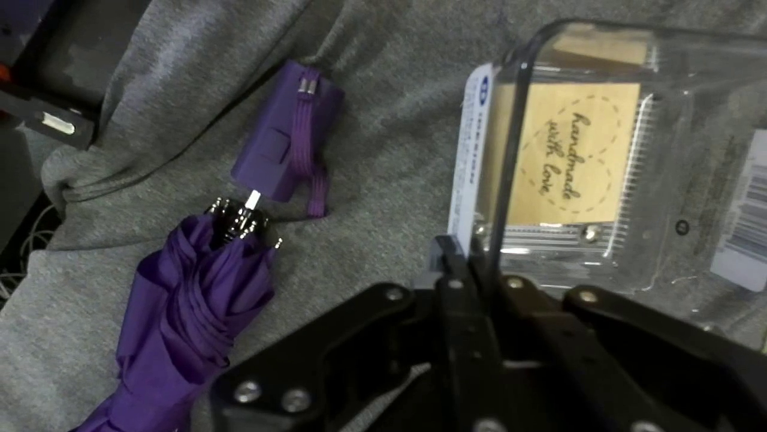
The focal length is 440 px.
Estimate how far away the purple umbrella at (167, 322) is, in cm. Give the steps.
True size ≈ 6.8 cm
Endpoints: (129, 298), (228, 360)
Apparent size = sqrt((228 - 129)^2 + (360 - 298)^2) = 117 px
Depth = focal length * true size / apparent size = 440 * 6.8 / 117 = 25.6 cm
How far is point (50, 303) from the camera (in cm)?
29.8
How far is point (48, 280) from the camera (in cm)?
29.4
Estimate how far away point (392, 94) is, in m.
0.274
